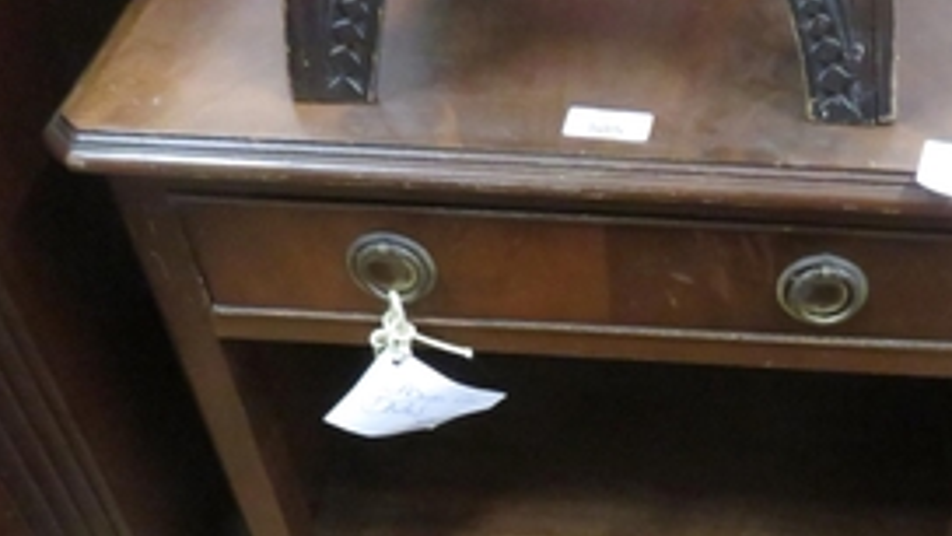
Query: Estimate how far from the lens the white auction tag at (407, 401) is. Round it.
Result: Maybe 85 cm.
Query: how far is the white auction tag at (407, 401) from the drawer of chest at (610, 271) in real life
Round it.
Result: Roughly 12 cm.
